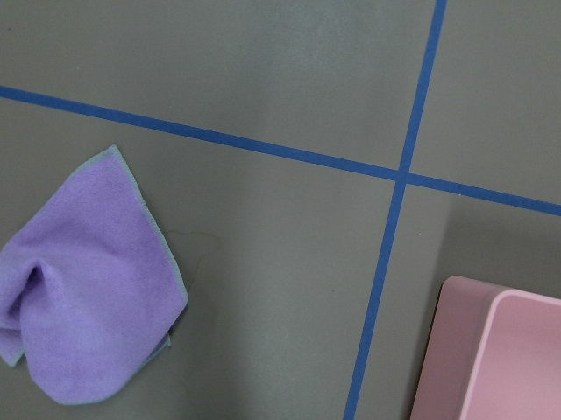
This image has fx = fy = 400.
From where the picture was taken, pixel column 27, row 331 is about 33.7 centimetres away.
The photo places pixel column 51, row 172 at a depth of 37.2 centimetres.
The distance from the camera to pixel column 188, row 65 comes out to 37.0 centimetres.
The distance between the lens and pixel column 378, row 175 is 37.8 centimetres.
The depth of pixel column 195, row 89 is 37.1 centimetres.
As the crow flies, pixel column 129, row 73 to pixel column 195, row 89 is 6.2 centimetres.
